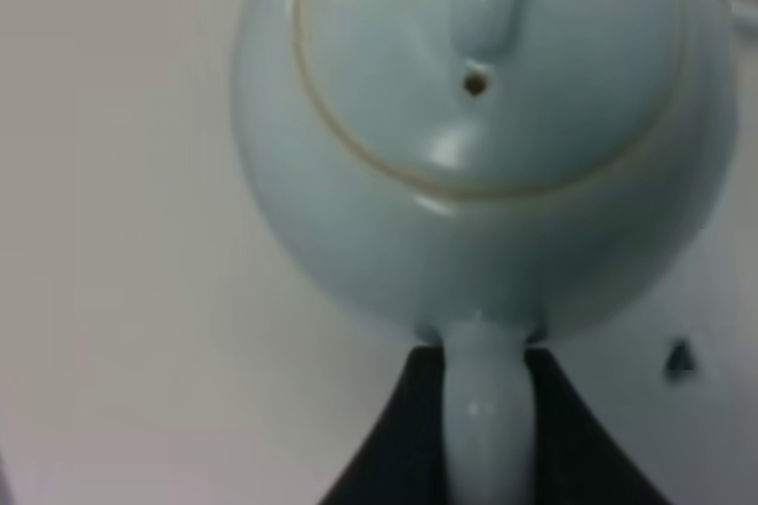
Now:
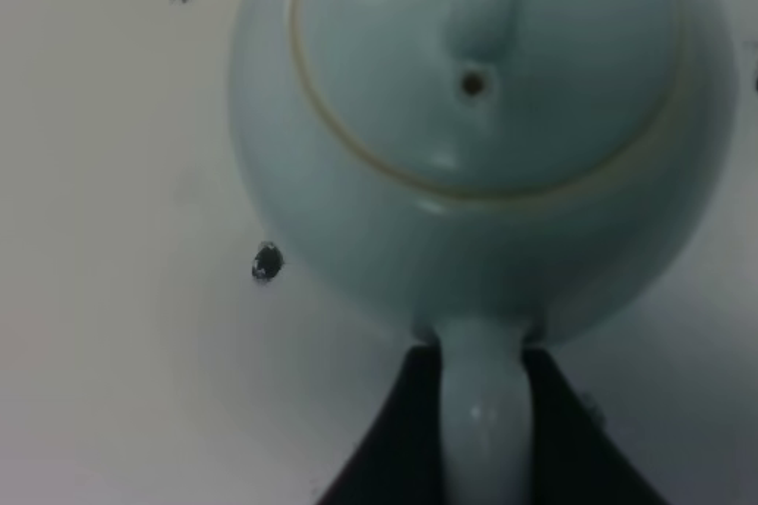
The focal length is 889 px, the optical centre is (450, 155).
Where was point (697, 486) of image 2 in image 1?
out of view
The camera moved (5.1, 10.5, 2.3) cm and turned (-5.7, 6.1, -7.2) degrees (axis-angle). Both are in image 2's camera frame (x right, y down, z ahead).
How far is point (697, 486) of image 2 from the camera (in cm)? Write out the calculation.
Same point in image 1: out of view, so can't triangulate
Depth by eye ≈ 22.0 cm
